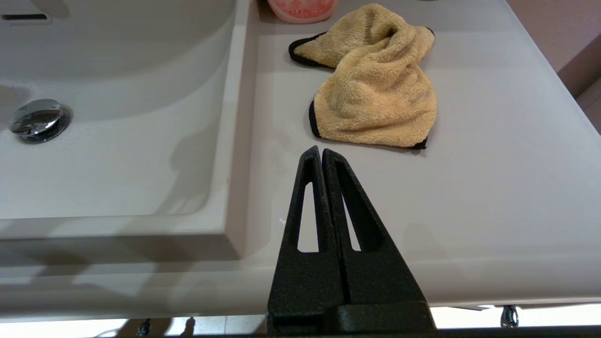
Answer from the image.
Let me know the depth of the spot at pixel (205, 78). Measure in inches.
I'd estimate 15.1 in.
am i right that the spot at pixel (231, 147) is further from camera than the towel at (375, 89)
no
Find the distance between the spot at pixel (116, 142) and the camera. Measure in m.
Roughly 0.378 m.
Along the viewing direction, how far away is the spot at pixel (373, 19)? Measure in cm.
The camera is 33.4 cm from the spot at pixel (373, 19).
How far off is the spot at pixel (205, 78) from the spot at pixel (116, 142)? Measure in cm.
Straight line: 13.8 cm.
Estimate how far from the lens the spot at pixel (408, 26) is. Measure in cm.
Roughly 31.6 cm.
